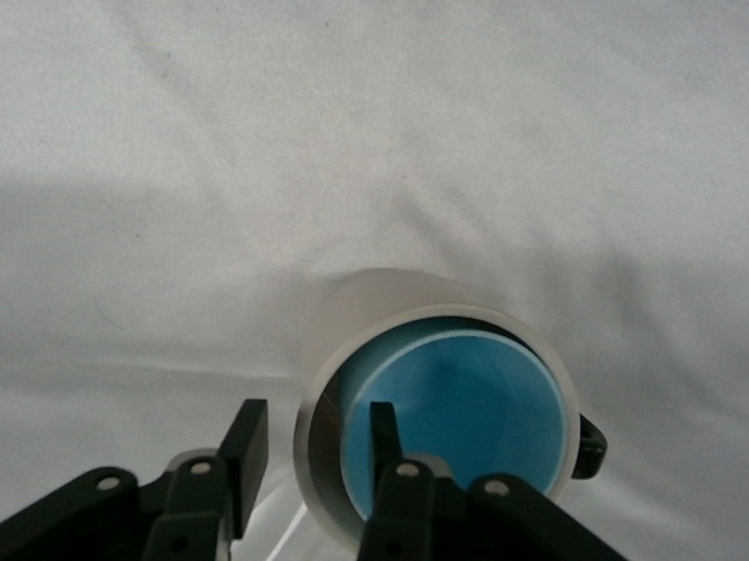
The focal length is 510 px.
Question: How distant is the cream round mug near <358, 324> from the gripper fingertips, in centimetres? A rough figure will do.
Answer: 4

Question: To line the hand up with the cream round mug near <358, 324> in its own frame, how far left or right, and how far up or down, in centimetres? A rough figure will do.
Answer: right by 1; up by 4

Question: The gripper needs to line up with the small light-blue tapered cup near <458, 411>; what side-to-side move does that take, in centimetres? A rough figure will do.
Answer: right by 6

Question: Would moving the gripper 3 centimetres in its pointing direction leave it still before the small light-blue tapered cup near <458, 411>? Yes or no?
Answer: Yes

